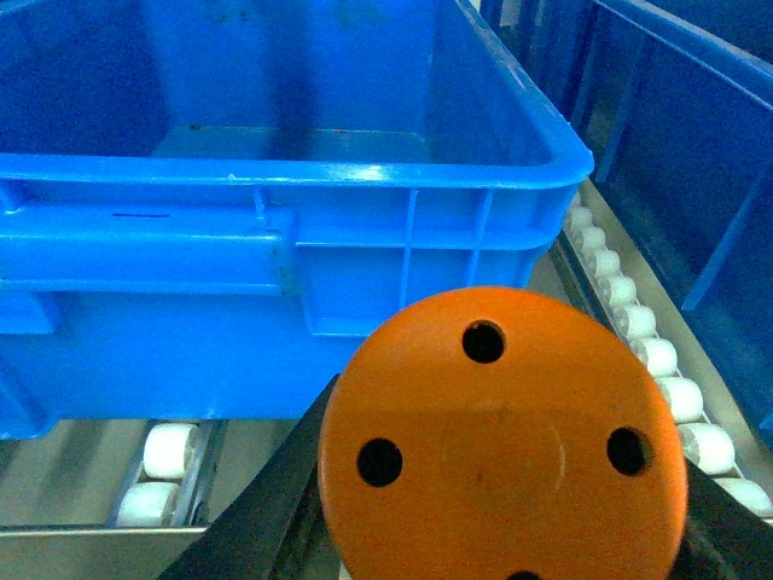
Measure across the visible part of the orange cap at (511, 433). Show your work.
True size ≈ 4.8 cm
Edge pixels: (320, 433), (678, 433)
Apparent size = 678 - 320 = 358 px
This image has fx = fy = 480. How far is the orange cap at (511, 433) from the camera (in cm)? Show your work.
Distance = focal length · true size / apparent size = 480 · 4.8 / 358 = 6.4 cm
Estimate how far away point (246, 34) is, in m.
0.50
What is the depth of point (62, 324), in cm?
17.9
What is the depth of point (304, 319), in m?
0.18
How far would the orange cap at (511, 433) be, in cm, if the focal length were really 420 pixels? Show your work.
Distance = focal length · true size / apparent size = 420 · 4.8 / 358 = 5.6 cm
